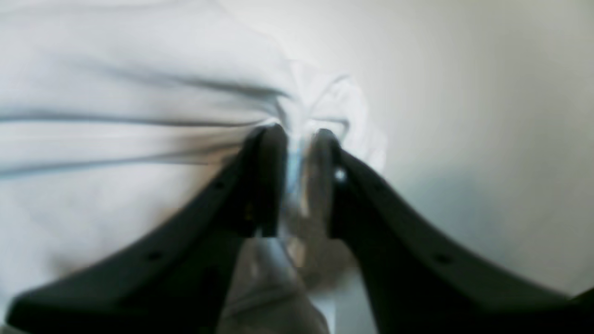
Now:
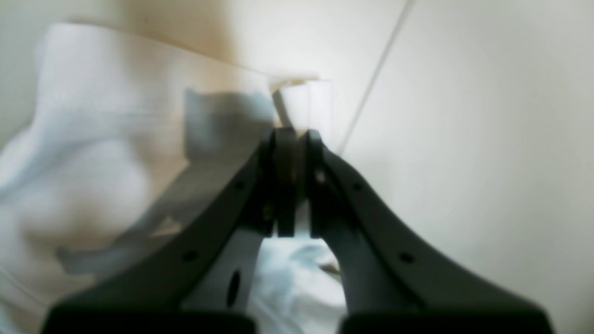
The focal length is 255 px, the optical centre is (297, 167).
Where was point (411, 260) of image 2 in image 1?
on the gripper
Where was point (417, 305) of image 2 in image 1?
on the gripper
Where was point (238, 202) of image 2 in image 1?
on the gripper
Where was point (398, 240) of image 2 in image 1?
on the gripper
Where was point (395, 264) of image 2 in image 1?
on the gripper
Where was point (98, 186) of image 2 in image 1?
out of view
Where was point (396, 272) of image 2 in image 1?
on the gripper
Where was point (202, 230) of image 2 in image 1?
on the gripper
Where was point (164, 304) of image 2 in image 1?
on the gripper
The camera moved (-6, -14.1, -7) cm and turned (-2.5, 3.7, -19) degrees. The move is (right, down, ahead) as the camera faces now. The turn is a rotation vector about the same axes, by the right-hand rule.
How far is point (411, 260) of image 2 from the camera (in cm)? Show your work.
In image 1: it moves with the camera, so can't triangulate
Depth ≈ 5.7 cm
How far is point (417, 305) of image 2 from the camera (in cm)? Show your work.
In image 1: it moves with the camera, so can't triangulate
Depth ≈ 4.6 cm
